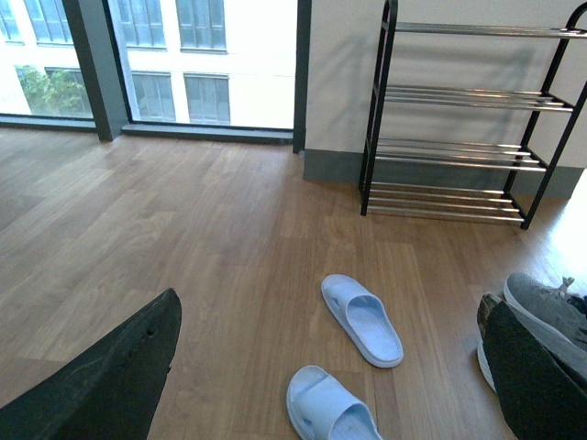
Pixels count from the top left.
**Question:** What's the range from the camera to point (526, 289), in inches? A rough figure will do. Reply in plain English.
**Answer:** The depth of point (526, 289) is 31 inches.

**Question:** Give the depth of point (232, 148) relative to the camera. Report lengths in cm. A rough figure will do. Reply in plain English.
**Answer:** Measured from the camera, point (232, 148) is 157 centimetres away.

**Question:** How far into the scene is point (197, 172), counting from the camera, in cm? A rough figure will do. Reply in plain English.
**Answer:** Looking through the camera, point (197, 172) is about 135 centimetres away.

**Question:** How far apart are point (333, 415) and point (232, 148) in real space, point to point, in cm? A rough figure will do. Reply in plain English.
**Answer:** The estimated distance from point (232, 148) to point (333, 415) is 125 centimetres.

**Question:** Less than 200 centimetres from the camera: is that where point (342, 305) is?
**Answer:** Yes.

